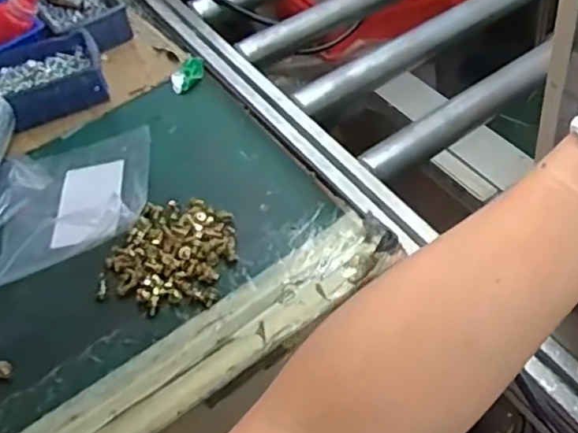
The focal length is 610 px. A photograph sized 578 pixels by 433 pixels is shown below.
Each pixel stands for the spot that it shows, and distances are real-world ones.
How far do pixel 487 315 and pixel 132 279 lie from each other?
412mm

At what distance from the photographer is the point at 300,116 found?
2.392 ft

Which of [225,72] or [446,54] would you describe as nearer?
[225,72]

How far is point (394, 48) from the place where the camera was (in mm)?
812

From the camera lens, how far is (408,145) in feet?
2.298

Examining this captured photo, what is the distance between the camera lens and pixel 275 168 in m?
0.666

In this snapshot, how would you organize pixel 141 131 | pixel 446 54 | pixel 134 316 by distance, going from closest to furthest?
pixel 134 316
pixel 141 131
pixel 446 54

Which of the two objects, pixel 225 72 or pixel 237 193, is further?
pixel 225 72

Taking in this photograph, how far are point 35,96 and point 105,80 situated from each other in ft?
0.252

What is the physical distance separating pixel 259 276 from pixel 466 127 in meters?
0.323

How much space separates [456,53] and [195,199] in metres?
1.056

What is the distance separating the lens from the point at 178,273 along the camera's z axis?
594 millimetres

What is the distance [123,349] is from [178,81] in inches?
13.88

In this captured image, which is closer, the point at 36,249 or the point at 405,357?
the point at 405,357

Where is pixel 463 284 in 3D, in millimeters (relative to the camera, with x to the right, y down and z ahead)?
(77, 30, 265)

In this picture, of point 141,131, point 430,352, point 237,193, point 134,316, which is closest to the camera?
point 430,352

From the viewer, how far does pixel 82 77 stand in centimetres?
75.0

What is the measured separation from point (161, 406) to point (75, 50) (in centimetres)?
48.0

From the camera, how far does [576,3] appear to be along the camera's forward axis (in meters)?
0.356

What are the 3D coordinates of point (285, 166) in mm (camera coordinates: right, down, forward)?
(-1, -55, 664)

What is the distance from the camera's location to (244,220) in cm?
62.7

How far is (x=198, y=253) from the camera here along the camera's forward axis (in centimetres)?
60.2

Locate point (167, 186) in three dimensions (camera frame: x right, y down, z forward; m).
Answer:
(-0.124, -0.034, 0.679)
